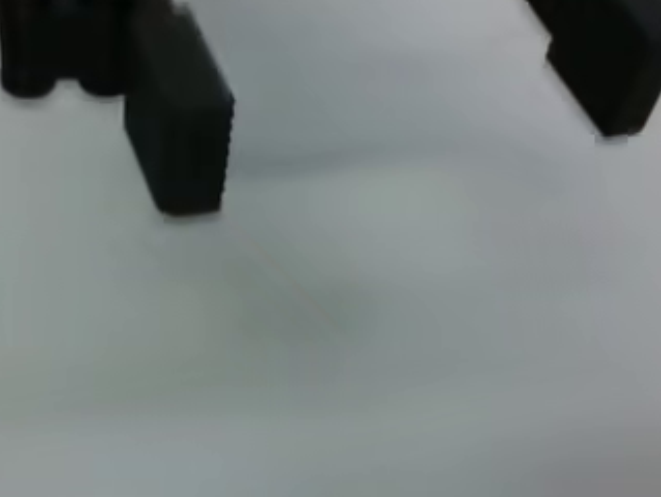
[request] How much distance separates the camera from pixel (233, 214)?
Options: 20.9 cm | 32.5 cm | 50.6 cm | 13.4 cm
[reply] 32.5 cm
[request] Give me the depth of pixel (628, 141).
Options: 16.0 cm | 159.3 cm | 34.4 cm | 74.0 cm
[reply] 34.4 cm
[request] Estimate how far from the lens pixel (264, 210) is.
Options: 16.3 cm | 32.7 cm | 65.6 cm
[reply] 32.7 cm
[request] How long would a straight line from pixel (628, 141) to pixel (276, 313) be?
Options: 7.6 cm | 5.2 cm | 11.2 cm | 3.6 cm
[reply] 11.2 cm
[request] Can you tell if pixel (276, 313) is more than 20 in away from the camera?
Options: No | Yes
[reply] No
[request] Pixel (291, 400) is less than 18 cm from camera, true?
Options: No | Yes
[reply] No
